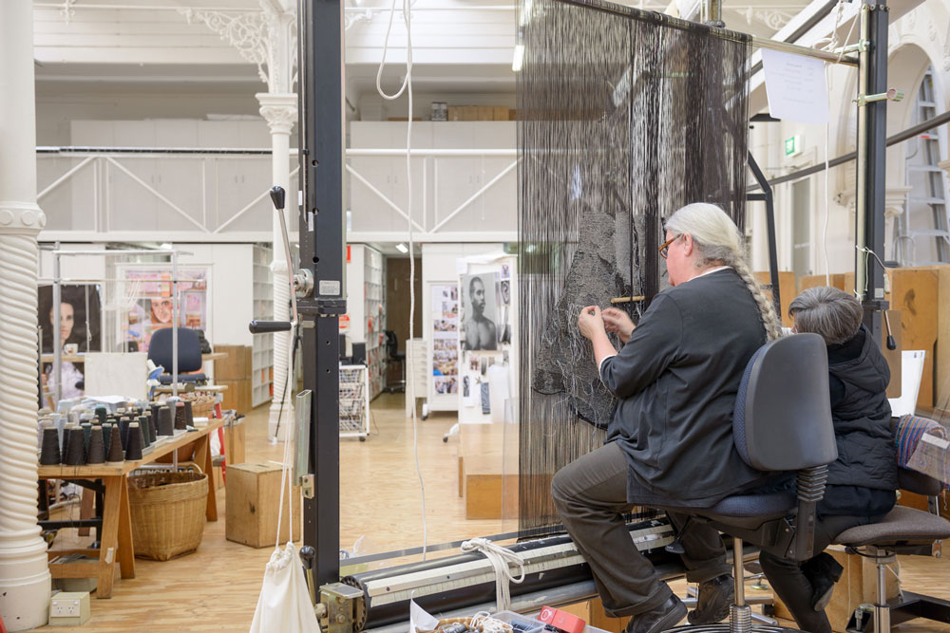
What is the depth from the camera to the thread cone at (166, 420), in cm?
409.8
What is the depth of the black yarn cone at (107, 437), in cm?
352.3
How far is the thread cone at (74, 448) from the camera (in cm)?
340.2
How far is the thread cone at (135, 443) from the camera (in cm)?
354.1
